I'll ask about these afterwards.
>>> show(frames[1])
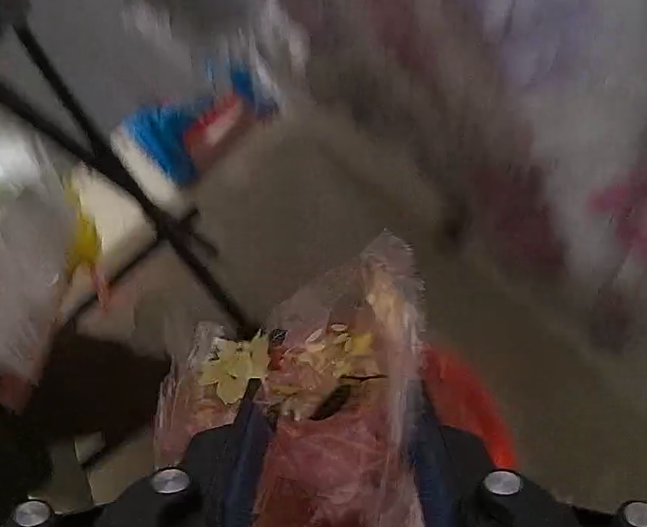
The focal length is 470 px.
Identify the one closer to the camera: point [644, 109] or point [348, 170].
Point [644, 109]
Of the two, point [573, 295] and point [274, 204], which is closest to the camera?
Point [573, 295]
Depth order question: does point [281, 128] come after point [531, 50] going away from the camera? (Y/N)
Y
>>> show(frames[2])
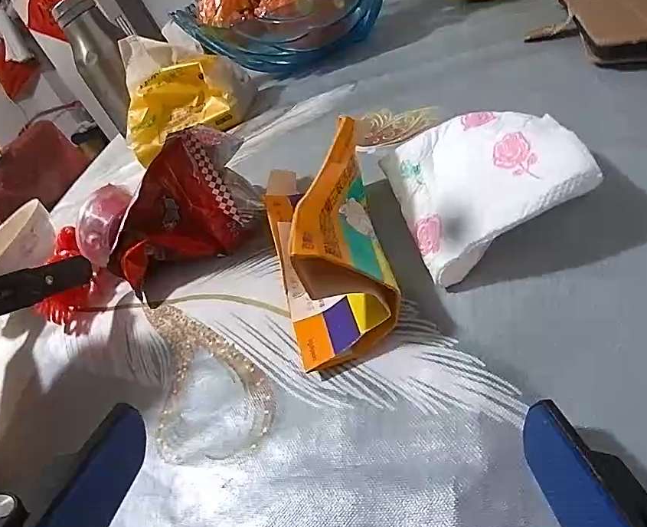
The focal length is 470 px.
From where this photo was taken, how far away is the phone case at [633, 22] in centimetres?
21.5cm
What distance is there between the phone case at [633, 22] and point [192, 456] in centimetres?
32.9cm
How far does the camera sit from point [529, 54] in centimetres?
27.4cm
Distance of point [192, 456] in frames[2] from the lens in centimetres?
16.5cm
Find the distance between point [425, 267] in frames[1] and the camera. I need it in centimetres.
82.3cm
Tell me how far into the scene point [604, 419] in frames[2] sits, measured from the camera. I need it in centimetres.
10.7cm
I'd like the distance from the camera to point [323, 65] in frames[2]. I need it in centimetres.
44.1cm
